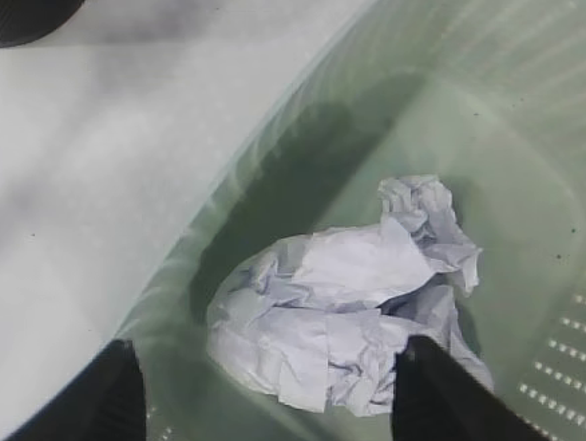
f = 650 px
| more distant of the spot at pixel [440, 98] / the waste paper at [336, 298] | spot at pixel [440, 98] |
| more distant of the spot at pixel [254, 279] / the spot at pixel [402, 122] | spot at pixel [402, 122] |
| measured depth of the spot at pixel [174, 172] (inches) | 10.2 |
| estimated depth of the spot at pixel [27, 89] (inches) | 9.9 |
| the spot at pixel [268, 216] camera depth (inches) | 10.2 |
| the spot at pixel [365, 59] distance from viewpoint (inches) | 10.0 |
